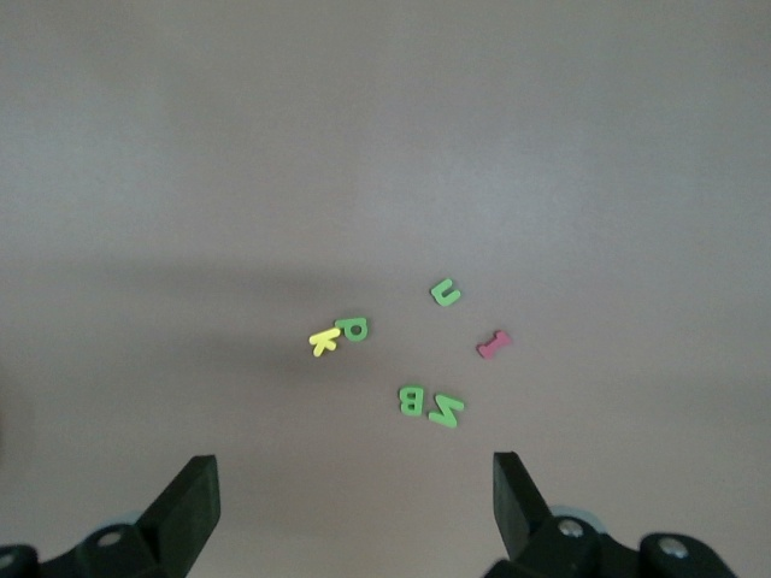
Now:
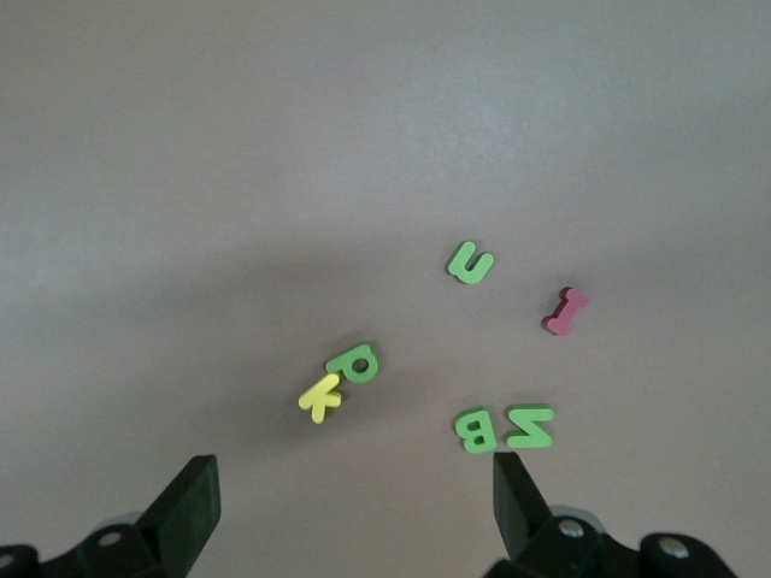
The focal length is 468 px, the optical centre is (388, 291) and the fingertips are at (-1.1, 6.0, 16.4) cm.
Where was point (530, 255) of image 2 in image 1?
[484, 302]
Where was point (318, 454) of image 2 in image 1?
[305, 383]
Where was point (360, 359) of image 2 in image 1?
[357, 326]
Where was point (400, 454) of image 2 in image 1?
[358, 398]
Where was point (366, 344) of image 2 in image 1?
[365, 318]
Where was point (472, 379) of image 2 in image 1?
[420, 366]
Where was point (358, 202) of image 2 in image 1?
[392, 231]
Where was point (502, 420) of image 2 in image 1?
[431, 400]
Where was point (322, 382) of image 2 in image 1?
[328, 331]
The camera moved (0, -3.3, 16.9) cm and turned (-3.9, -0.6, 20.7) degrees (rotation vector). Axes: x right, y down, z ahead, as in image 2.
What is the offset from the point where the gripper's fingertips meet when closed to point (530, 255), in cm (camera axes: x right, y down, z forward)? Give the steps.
Same point in image 1: (484, 302)
Lens distortion: small
With the camera's turn undone = (484, 302) rotated by (3.9, 0.6, -20.7) degrees = (481, 235)
Disparity in x = 481 - 530 = -49 px
Pixels from centre = 481 - 388 = 93 px
Depth = (focal length * move right - pixels from centre * move ahead) / disparity = (468 * 0 - 93 * 16.9) / (-49) = (0 - 1571.7) / (-49) = -1571.7 / (-49) = 32.1 cm
Right of the camera = (x - centre x) * depth / focal length = (530 - 388) * 32.1 / 468 = 9.7 cm
Down from the camera = (y - centre y) * depth / focal length = (255 - 291) * 32.1 / 468 = -2.5 cm
Offset = (right, down, depth) - fingertips = (9.7, -2.5, 32.1) - (-1.1, 6.0, 16.4) = (10.8, -8.5, 15.7) cm
Between the fingers? no
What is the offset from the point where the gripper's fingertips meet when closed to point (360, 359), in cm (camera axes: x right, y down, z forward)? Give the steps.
Same point in image 1: (357, 326)
Lens distortion: small
With the camera's turn undone = (357, 326) rotated by (3.9, 0.6, -20.7) degrees = (371, 303)
Disparity in y = 303 - 359 = -56 px
Pixels from centre = 303 - 291 = 12 px
Depth = (focal length * move down - pixels from centre * move ahead) / disparity = (468 * (-3.3) - 12 * 16.9) / (-56) = (-1544.4 - 202.8) / (-56) = -1747.2 / (-56) = 31.2 cm
Right of the camera = (x - centre x) * depth / focal length = (360 - 388) * 31.2 / 468 = -1.9 cm
Down from the camera = (y - centre y) * depth / focal length = (359 - 291) * 31.2 / 468 = 4.5 cm
Offset = (right, down, depth) - fingertips = (-1.9, 4.5, 31.2) - (-1.1, 6.0, 16.4) = (-0.8, -1.5, 14.8) cm
Between the fingers? no
